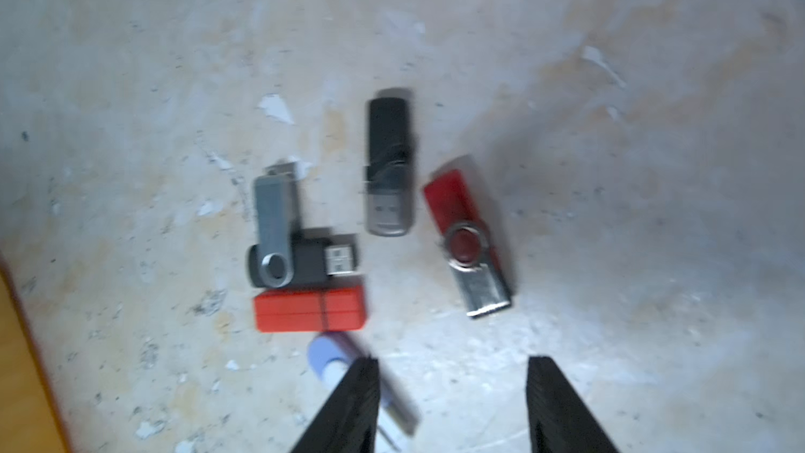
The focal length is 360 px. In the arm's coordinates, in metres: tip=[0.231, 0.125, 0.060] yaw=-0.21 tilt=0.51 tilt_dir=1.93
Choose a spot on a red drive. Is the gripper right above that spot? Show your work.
Red drive: at (469, 251)
Where the gripper would land: (484, 305)
Gap right in the picture: about -0.006 m
Gap up in the picture: about 0.021 m
Picture right, in the arm's axes = (cos(yaw), sin(yaw)) = (cos(-0.21), sin(-0.21)) = (0.978, -0.208)
Picture up, in the arm's axes = (-sin(yaw), cos(yaw)) = (0.208, 0.978)
Move = gap right * picture right + gap up * picture up = -0.006 * (0.978, -0.208) + 0.021 * (0.208, 0.978) = (-0.001, 0.022) m
Target = tip + move = (0.231, 0.125) + (-0.001, 0.022) = (0.230, 0.147) m
Distance to move = sqrt((-0.001)^2 + 0.022^2) = 0.022 m
Lined up (within 0.02 m)? 0.022 >= 0.02, so no
